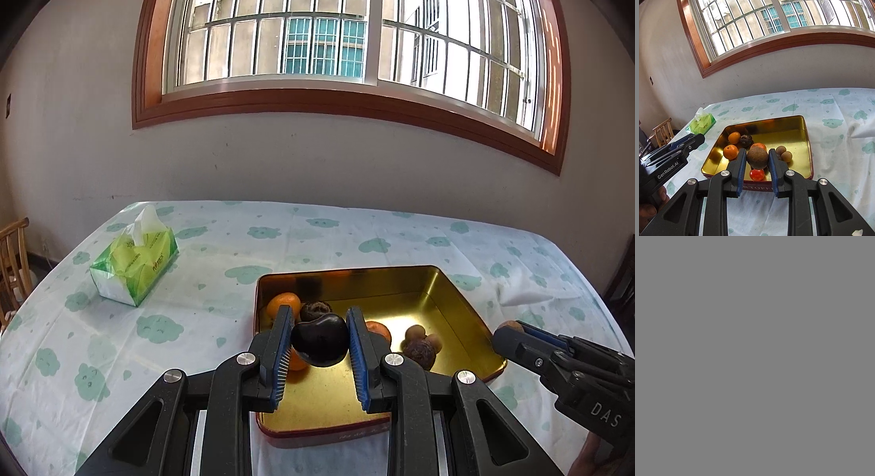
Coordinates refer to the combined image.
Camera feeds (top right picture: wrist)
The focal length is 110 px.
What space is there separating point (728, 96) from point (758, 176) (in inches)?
31.35

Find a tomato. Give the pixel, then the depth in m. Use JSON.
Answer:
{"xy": [757, 175], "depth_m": 0.200}

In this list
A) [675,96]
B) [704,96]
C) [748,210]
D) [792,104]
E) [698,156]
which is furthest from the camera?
[675,96]

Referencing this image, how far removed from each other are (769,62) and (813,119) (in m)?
0.46

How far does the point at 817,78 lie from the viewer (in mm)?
540

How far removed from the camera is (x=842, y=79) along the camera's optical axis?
0.46 meters

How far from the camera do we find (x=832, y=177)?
15.6 centimetres

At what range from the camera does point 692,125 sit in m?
0.44

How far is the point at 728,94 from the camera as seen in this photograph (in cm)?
88.4

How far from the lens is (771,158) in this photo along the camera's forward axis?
96 mm

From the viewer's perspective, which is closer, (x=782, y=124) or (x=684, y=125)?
(x=782, y=124)

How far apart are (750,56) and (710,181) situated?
2.307 ft

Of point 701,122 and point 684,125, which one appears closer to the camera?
point 701,122

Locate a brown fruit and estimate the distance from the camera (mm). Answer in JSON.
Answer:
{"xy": [757, 157], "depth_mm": 106}

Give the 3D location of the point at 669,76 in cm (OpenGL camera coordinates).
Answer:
(-118.5, 58.4, -110.9)

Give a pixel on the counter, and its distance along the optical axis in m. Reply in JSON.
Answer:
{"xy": [849, 145], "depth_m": 0.187}

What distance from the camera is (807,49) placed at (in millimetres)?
472

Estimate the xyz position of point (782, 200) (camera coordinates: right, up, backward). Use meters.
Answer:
(0.046, -0.149, -0.159)

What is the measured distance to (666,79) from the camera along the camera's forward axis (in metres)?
1.19

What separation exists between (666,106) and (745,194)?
7.882 feet
